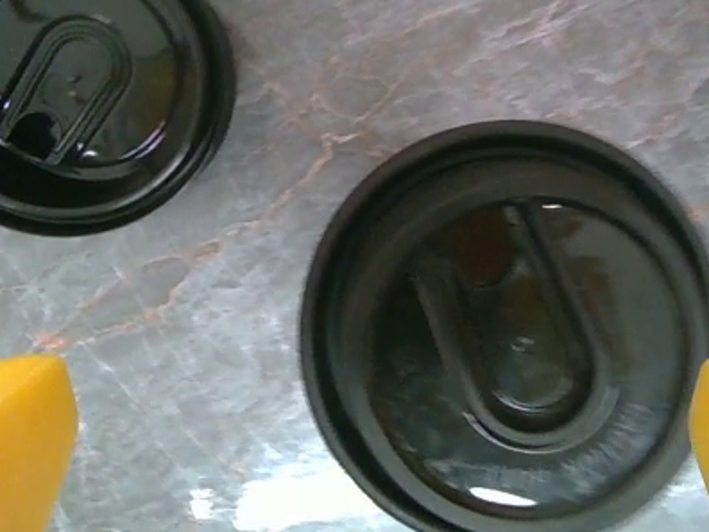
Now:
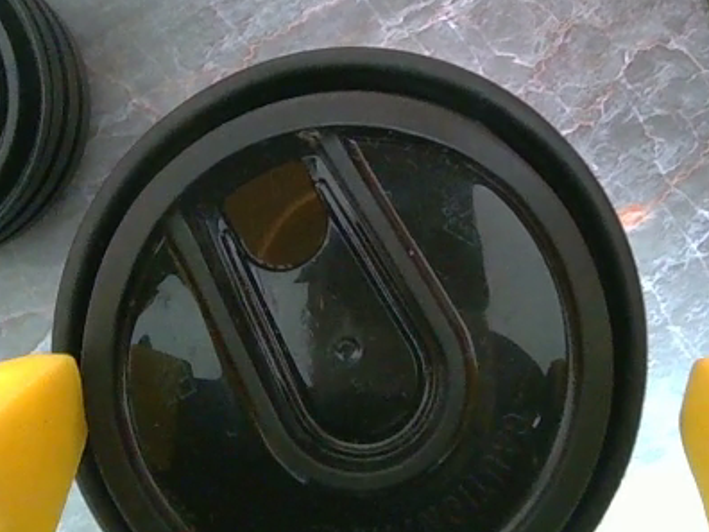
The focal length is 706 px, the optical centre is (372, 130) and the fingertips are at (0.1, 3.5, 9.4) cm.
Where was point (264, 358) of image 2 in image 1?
[467, 350]
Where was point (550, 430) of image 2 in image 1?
[660, 416]
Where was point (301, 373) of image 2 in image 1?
[489, 360]
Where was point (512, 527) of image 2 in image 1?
[631, 476]
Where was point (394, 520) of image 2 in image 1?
[549, 466]
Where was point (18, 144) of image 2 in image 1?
[199, 129]
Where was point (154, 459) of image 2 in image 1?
[390, 409]
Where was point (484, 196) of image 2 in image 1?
[630, 249]
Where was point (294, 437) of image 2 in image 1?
[484, 404]
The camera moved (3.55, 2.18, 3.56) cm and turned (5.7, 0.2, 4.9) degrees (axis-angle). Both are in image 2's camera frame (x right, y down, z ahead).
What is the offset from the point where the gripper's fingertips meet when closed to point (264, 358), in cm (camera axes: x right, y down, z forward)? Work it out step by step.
Match in image 1: (467, 350)
Lens distortion: small
Corrected for the turn = (467, 350) rotated by (-5.7, -0.2, -4.9) degrees = (490, 420)
Shift in x = 490 − 264 = 226 px
Pixels from centre = 490 − 372 = 118 px
Depth = (focal length × move right − pixels from centre × move ahead) / shift = (706 × 3.55 − 118 × 3.56) / 226 = (2506.3 − 420.08) / 226 = 2086.22 / 226 = 9.2 cm
Right of the camera = (x − centre x) × depth / focal length = (264 − 372) × 9.2 / 706 = -1.4 cm
Down from the camera = (y − centre y) × depth / focal length = (358 − 130) × 9.2 / 706 = 3.0 cm
From the fingertips = (right, down, depth) − fingertips = (-1.4, 3.0, 9.2) − (0.1, 3.5, 9.4) = (-1.5, -0.5, -0.2) cm
Between the fingers? yes
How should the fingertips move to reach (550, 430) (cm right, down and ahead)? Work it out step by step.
Match in image 1: (660, 416)
Lens distortion: small
Corrected for the turn = (660, 416) rotated by (-5.7, -0.2, -4.9) degrees = (698, 474)
Shift in x = 698 − 550 = 148 px
Pixels from centre = 698 − 372 = 326 px
Depth = (focal length × move right − pixels from centre × move ahead) / shift = (706 × 3.55 − 326 × 3.56) / 148 = (2506.3 − 1160.56) / 148 = 1345.74 / 148 = 9.1 cm
Right of the camera = (x − centre x) × depth / focal length = (550 − 372) × 9.1 / 706 = 2.3 cm
Down from the camera = (y − centre y) × depth / focal length = (430 − 130) × 9.1 / 706 = 3.9 cm
From the fingertips = (right, down, depth) − fingertips = (2.3, 3.9, 9.1) − (0.1, 3.5, 9.4) = (2.2, 0.4, -0.3) cm
Between the fingers? maybe
